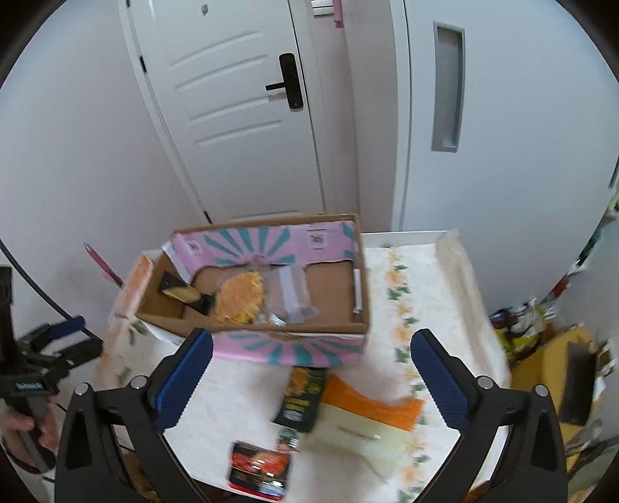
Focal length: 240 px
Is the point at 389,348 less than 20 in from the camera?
yes
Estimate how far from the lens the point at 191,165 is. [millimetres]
1116
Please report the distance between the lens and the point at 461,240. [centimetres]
41.6
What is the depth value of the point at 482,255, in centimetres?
44.9
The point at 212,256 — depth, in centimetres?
39.8
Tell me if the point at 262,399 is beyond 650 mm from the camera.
no
